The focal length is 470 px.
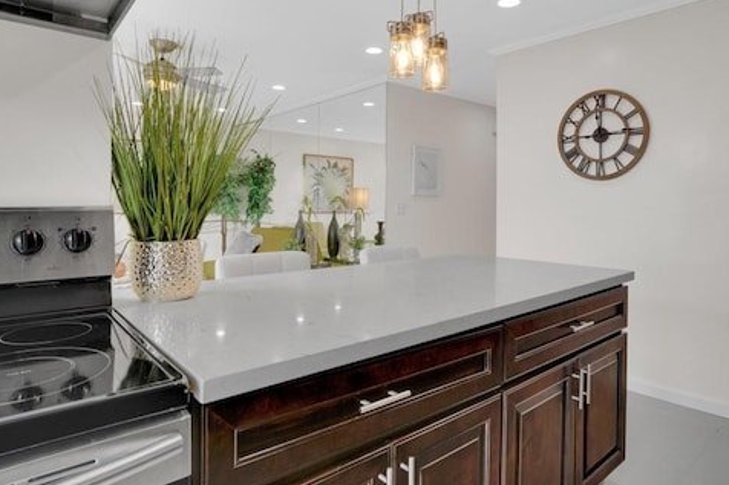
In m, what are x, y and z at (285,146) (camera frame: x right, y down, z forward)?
(-0.96, -1.20, 5.79)

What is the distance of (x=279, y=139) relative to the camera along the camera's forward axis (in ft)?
19.1

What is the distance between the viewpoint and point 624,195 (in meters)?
3.11

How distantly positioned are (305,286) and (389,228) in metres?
3.43

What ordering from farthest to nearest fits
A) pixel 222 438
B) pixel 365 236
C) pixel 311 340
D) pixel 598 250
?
pixel 365 236 > pixel 598 250 > pixel 311 340 > pixel 222 438

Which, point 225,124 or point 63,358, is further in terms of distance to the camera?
point 225,124

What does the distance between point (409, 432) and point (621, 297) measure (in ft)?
3.91

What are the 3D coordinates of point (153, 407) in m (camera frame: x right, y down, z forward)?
(-0.32, 0.25, 0.74)

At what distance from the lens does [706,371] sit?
2802 mm

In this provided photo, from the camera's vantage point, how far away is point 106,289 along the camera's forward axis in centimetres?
121

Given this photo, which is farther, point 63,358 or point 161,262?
point 161,262

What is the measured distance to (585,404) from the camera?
166 cm

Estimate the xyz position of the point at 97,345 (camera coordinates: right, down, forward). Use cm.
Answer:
(-52, 20, 95)

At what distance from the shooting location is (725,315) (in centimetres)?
270

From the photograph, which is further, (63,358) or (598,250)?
(598,250)

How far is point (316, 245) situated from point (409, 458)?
4363 millimetres

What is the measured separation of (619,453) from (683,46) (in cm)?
244

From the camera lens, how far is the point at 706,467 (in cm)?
220

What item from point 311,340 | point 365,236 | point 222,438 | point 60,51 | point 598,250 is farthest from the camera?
point 365,236

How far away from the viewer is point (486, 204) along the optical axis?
5.90 meters

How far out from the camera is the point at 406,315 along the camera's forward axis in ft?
3.84

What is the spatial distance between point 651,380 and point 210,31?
12.9ft

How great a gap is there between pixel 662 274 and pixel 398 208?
8.71ft
